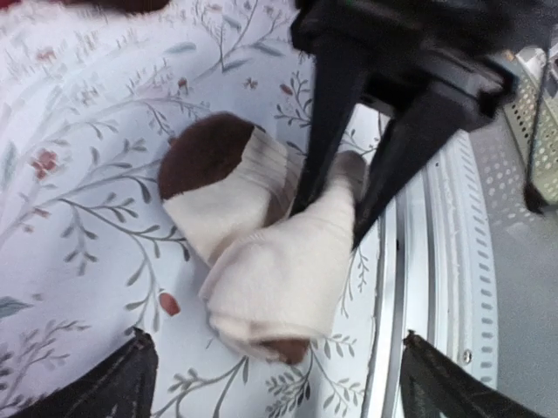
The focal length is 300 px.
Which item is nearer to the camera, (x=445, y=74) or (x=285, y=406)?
(x=445, y=74)

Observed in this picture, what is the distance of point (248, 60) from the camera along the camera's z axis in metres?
0.20

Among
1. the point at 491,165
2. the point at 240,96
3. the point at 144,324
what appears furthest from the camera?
the point at 491,165

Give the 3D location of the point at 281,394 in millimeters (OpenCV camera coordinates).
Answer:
(2, 82, 111)

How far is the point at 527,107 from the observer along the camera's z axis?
13.58 inches

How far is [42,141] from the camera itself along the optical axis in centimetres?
11.6

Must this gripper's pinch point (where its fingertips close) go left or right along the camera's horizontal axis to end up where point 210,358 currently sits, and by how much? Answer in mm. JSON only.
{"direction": "left", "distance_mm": 27}

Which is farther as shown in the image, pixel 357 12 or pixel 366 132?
pixel 366 132

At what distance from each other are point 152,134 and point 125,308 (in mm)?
87

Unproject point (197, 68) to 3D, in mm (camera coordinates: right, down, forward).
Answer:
(-51, -88, 174)

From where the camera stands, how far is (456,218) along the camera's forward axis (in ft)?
0.67

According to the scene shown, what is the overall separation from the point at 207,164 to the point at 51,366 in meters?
0.11

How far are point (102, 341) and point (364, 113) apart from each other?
0.22 meters

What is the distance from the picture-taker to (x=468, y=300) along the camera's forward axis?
17.4cm

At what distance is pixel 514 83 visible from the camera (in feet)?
0.27

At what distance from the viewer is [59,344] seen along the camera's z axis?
87mm

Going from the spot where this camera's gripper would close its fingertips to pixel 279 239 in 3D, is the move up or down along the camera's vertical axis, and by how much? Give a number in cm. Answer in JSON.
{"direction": "up", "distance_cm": 4.0}

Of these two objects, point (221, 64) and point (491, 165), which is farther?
point (491, 165)

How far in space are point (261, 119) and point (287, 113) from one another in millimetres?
20

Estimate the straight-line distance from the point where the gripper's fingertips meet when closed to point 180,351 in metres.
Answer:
0.04

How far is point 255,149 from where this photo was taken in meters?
0.15

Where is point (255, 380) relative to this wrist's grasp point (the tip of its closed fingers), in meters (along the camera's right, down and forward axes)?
(-0.009, 0.022, 0.017)

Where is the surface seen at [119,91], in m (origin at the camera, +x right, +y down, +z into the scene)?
(-0.090, -0.064, 0.145)

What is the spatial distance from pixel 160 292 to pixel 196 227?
3.2 cm

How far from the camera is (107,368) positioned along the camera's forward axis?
0.07 m

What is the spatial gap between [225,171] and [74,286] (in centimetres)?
8.4

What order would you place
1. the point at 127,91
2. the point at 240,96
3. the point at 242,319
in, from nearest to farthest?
the point at 242,319, the point at 127,91, the point at 240,96
